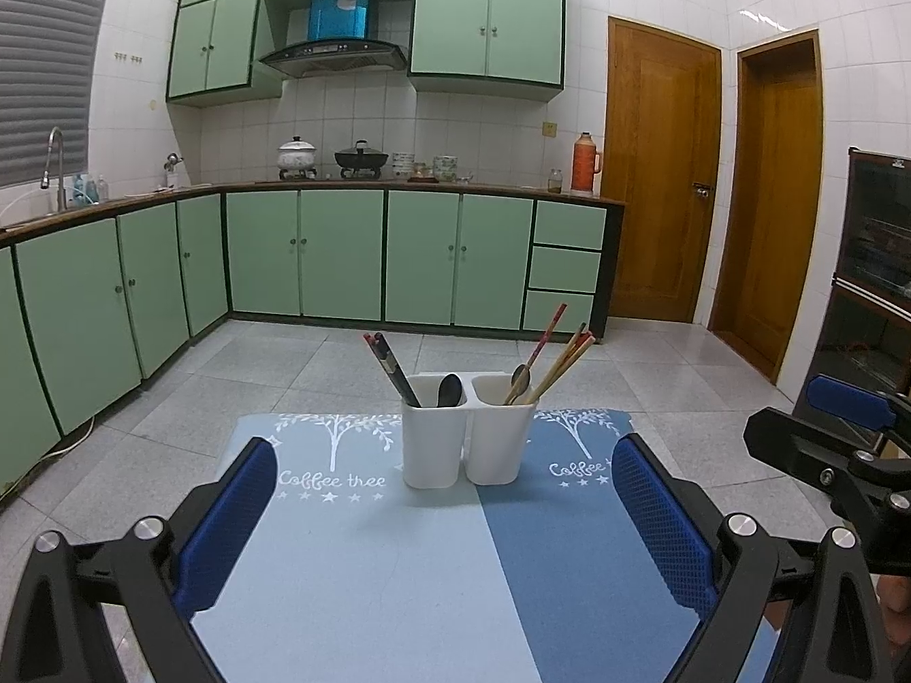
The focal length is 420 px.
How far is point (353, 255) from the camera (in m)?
2.110
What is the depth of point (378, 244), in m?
2.081
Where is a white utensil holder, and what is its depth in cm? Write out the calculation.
Location: (498, 427)
Edges: (470, 430), (529, 427)
Apparent size = sqrt((529 - 470)^2 + (430 - 427)^2) = 59 px
Actual size: about 6.7 cm
Depth = focal length * actual size / apparent size = 420 * 6.7 / 59 = 47.7 cm
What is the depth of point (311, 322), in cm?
226.1
